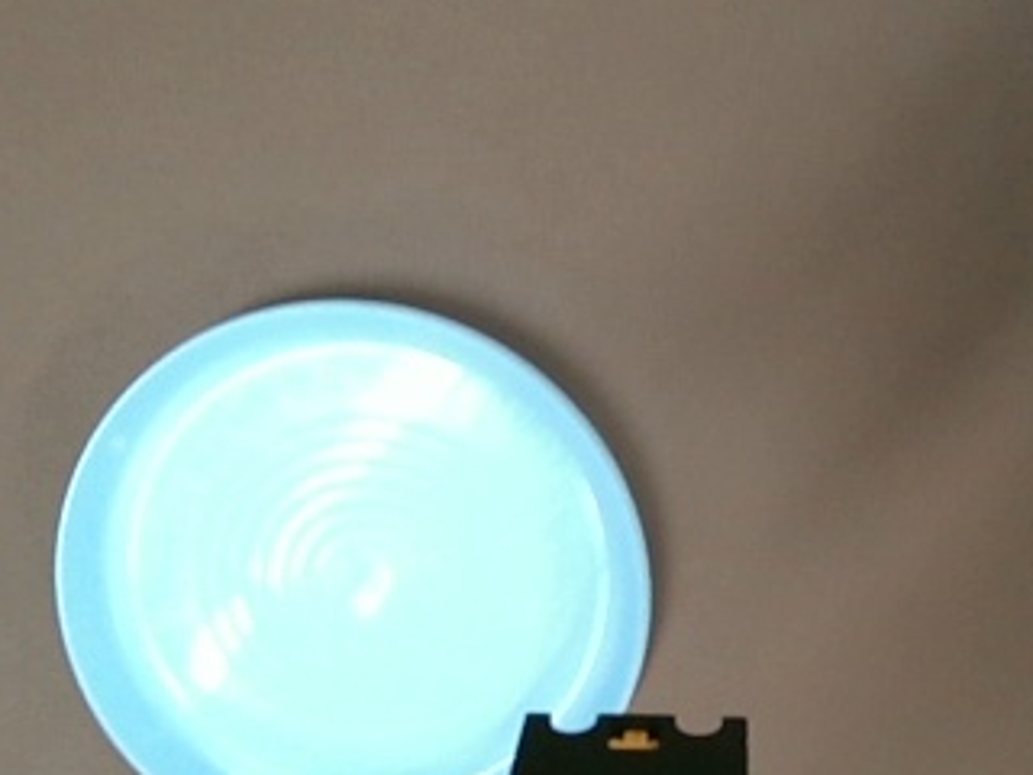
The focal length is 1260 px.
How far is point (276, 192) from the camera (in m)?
0.379
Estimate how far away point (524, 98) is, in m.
0.375
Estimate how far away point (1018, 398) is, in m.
0.397
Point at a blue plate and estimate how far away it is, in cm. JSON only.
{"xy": [353, 540], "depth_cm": 39.5}
